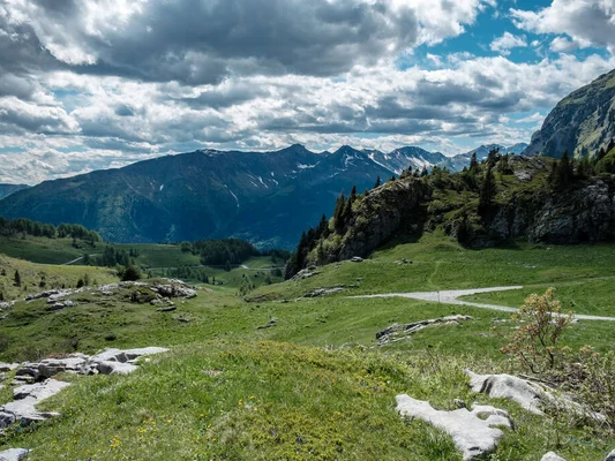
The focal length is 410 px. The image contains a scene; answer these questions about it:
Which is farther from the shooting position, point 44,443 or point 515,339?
point 515,339

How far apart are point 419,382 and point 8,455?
48.3 ft

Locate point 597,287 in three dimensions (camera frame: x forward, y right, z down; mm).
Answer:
(46822, 32794, 6519)

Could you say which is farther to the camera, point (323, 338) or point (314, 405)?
point (323, 338)

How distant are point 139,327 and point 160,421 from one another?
179 ft

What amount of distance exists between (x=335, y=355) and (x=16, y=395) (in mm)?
15014

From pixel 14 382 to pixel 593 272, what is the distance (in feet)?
223

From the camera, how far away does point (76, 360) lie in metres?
26.7

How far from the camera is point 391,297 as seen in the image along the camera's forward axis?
57947 millimetres

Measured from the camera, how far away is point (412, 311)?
142 feet

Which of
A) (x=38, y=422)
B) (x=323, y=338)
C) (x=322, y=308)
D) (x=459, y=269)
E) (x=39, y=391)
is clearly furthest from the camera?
(x=459, y=269)

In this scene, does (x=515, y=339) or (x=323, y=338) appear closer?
(x=515, y=339)

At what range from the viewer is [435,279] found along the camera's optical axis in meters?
69.7

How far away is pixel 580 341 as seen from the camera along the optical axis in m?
26.4

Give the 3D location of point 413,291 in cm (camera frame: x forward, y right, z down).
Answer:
(6437, 1655, 952)

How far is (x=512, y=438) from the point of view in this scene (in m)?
11.8

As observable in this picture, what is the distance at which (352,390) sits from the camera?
15391mm

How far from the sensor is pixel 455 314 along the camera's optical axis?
40335mm

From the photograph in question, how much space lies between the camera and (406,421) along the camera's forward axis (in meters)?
13.1

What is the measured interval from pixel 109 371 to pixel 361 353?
45.5 feet

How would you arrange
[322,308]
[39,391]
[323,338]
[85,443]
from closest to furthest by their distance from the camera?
1. [85,443]
2. [39,391]
3. [323,338]
4. [322,308]

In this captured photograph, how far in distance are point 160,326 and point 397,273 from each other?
136 feet

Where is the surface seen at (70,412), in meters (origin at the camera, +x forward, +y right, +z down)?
(16.11, -9.27, 7.14)
